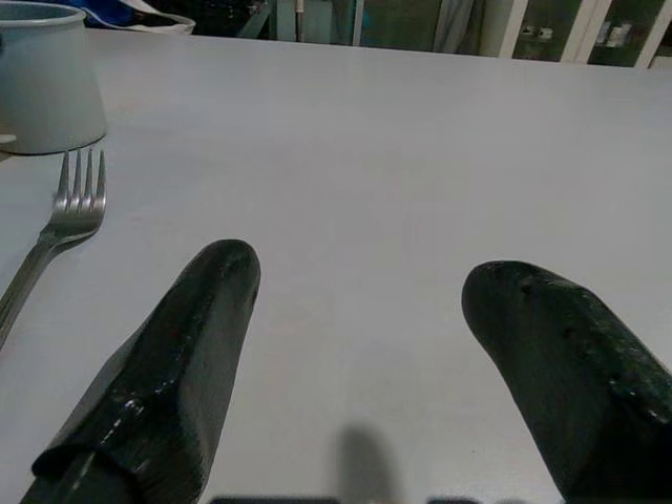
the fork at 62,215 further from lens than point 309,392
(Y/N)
Y

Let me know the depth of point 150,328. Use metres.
0.066 metres

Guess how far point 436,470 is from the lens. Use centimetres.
12.7 centimetres

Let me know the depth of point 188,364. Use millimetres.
62 millimetres

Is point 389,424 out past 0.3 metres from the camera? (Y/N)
N

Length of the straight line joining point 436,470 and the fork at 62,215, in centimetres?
20.7 centimetres

